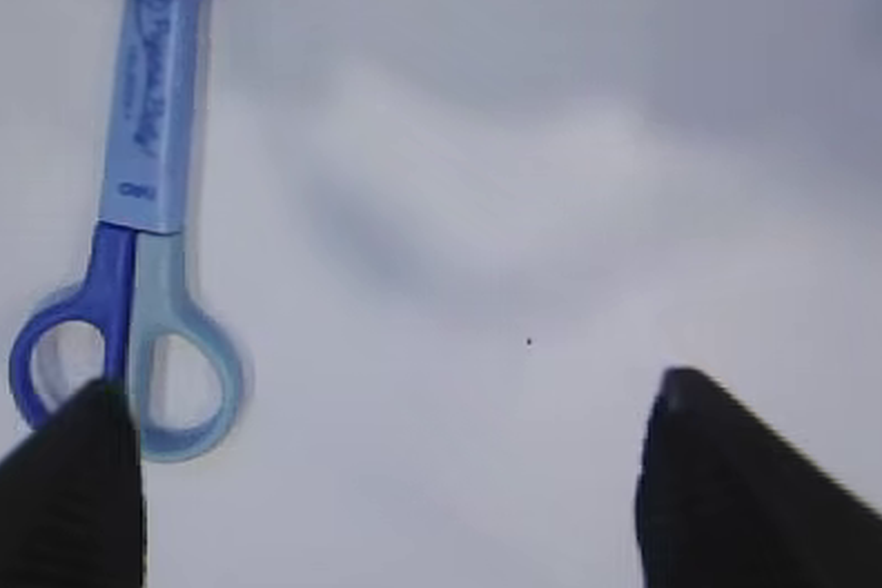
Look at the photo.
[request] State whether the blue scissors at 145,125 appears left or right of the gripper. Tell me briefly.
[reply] Left, no doubt.
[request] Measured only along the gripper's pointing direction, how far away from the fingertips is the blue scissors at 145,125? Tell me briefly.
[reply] 0.115m or so.
